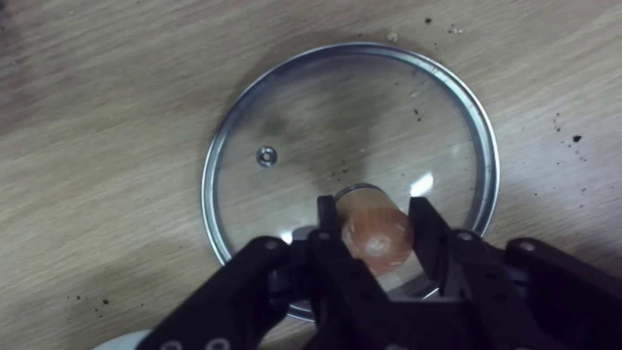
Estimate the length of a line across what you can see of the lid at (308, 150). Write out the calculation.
Physical size: about 15.9 cm
Opposite edges: (206, 162), (491, 130)
Size in the image = sqrt((491 - 206)^2 + (162 - 130)^2) = 287 px
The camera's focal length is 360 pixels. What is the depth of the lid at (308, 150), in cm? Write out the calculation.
Depth = focal length * physical size / size in the image = 360 * 15.9 / 287 = 19.9 cm
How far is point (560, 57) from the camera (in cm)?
19.2
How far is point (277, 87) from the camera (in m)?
0.18
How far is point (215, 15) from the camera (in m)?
0.17
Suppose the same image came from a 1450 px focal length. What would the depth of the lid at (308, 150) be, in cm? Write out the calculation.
Depth = focal length * physical size / size in the image = 1450 * 15.9 / 287 = 80.3 cm
